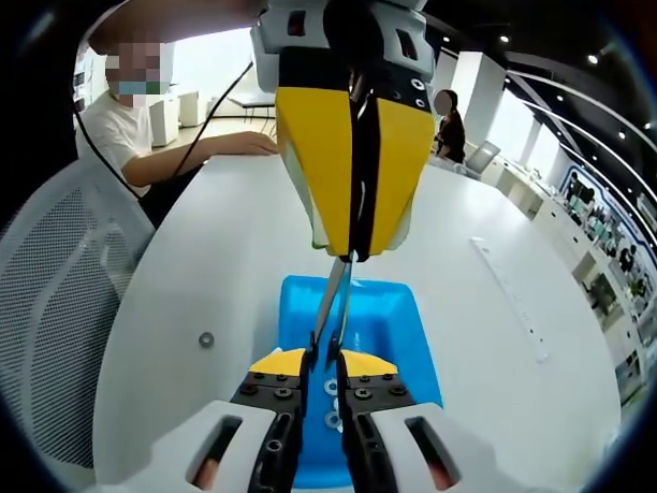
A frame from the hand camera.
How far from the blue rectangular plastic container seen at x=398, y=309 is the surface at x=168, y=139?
I'd say 353.8 centimetres.
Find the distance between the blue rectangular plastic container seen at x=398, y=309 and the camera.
Depth: 21.3 centimetres.
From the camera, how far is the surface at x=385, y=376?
Its depth is about 7.8 centimetres.
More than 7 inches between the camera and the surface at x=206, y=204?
Yes
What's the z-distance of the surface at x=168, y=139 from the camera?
I'd estimate 235.6 centimetres.
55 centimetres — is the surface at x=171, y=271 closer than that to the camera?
Yes
